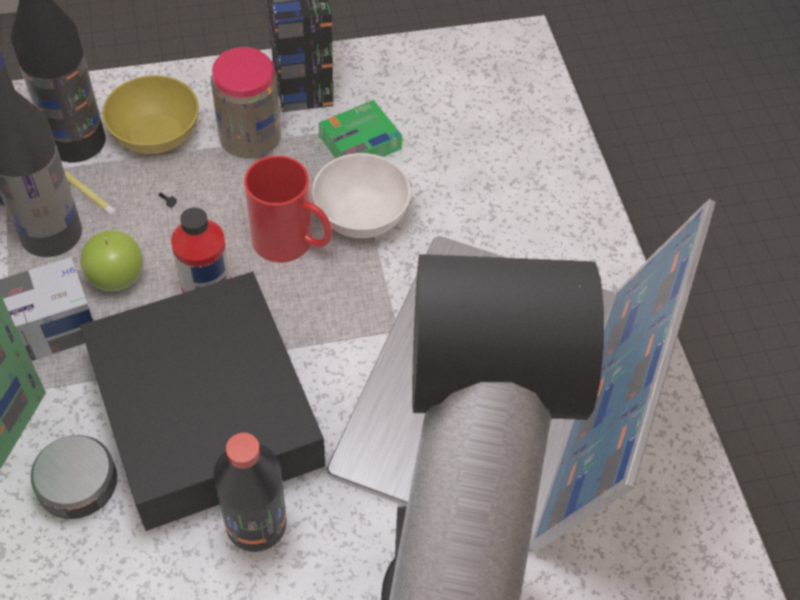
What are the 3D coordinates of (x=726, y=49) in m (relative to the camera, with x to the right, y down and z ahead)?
(0.726, -0.557, 2.493)

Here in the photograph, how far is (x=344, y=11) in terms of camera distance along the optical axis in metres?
2.519

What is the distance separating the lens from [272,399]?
1186 millimetres

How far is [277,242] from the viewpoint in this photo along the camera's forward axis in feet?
4.377

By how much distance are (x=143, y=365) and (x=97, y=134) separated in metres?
0.383

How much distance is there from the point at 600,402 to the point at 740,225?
3.814 ft

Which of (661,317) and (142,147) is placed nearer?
(661,317)

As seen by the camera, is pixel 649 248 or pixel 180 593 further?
pixel 649 248

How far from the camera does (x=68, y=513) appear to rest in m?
1.158

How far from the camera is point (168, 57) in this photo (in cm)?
241.9

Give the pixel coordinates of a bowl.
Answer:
(151,113)

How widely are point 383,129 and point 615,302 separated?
381 millimetres

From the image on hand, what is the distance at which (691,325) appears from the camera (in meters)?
2.076

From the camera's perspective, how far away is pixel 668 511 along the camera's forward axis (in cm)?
120.4

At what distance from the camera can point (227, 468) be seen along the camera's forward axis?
1.052 metres

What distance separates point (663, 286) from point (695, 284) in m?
1.003

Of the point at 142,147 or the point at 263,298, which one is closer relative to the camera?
the point at 263,298

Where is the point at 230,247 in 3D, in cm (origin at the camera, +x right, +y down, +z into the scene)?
(-20.8, -6.5, 137.9)
